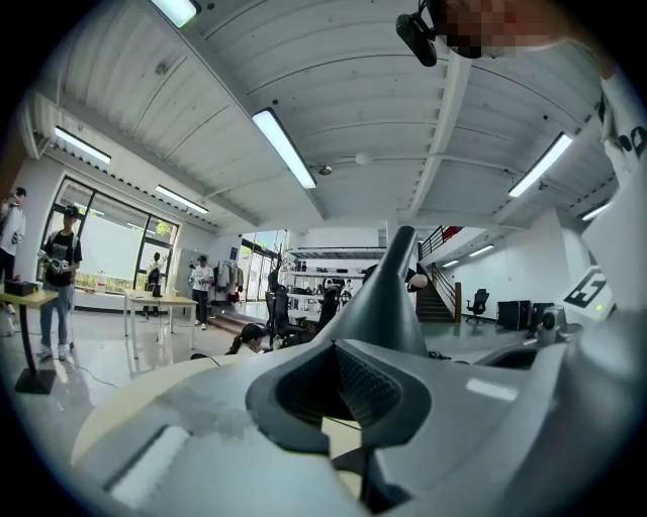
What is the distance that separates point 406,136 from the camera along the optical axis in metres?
1.186

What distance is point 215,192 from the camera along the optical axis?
6.725ft

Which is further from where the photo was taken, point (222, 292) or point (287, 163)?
point (222, 292)

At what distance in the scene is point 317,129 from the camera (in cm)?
123.7

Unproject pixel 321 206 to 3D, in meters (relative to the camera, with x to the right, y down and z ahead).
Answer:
(-0.081, -1.047, 2.720)

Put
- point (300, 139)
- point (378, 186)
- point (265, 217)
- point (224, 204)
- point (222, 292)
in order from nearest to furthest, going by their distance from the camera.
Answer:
point (300, 139) → point (378, 186) → point (224, 204) → point (265, 217) → point (222, 292)

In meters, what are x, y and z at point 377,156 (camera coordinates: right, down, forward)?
(0.556, -1.165, 1.411)

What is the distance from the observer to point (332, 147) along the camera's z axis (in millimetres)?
1461

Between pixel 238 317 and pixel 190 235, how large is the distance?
2.316 m

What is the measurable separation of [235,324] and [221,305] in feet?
4.379

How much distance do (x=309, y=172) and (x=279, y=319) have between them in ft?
6.001

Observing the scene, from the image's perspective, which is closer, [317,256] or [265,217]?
[317,256]

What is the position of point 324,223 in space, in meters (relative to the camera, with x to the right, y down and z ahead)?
(-0.047, -0.783, 2.976)

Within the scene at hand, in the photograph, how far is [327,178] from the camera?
77.80 inches

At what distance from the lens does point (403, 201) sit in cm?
233.1

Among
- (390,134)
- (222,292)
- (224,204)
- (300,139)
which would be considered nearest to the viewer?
(390,134)

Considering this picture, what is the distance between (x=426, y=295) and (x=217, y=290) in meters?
5.923

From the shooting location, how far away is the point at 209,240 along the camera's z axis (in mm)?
3451

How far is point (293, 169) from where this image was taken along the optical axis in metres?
1.447

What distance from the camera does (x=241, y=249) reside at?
4252mm

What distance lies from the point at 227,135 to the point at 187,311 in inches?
98.46

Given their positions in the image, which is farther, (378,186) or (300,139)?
(378,186)

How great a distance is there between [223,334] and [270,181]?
9.065ft
